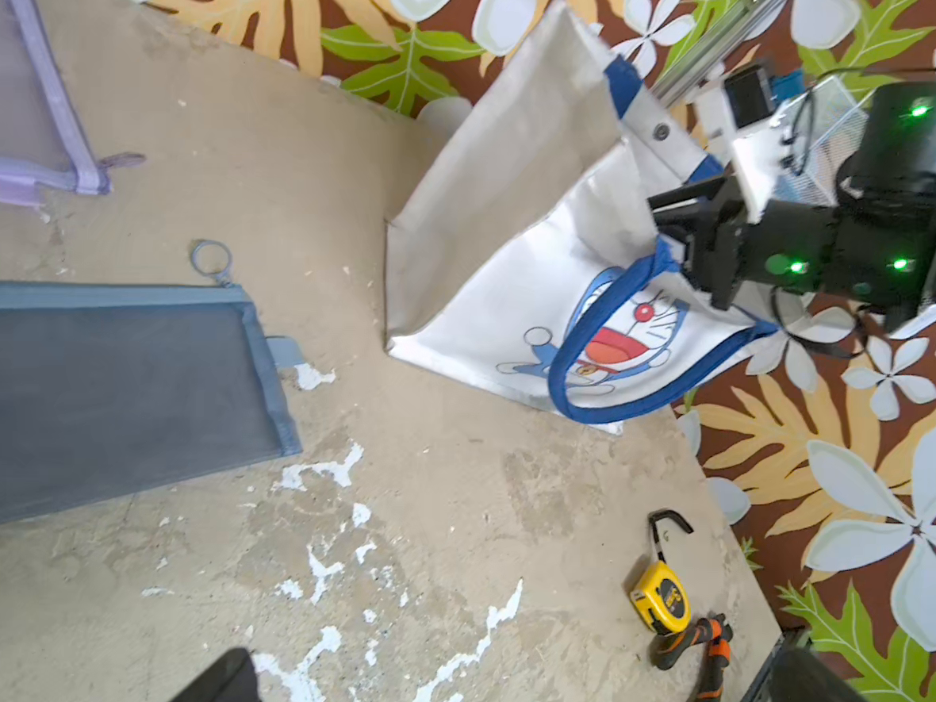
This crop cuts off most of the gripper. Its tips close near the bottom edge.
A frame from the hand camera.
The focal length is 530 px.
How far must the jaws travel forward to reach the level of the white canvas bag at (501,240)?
Estimated 315mm.
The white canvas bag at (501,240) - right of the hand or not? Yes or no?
No
